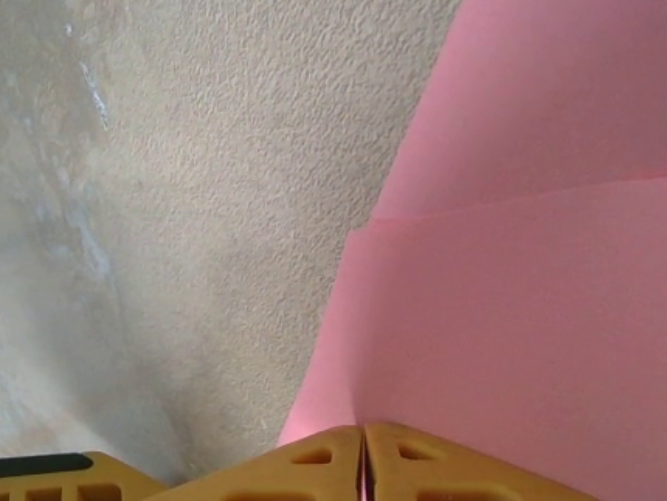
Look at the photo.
The picture puts the surface at column 621, row 239 at a depth of 5.2 cm.
The distance from the camera to the surface at column 58, row 253 comes out to 16.1 cm.
The Euclidean distance from the surface at column 58, row 253 to the surface at column 25, row 182 measures 1.9 cm.
From the camera's viewpoint, the farther of the surface at column 45, row 123 and the surface at column 352, row 141 is the surface at column 45, row 123.
Of the two, the surface at column 25, row 182 and the surface at column 422, row 368, the farther is the surface at column 25, row 182.
The range from the camera to the surface at column 385, row 158 is 7.0 cm.
The Euclidean distance from the surface at column 385, row 158 to the surface at column 621, row 239 measures 2.8 cm.
The surface at column 352, row 141 and the surface at column 422, row 368 are 2.9 cm apart.
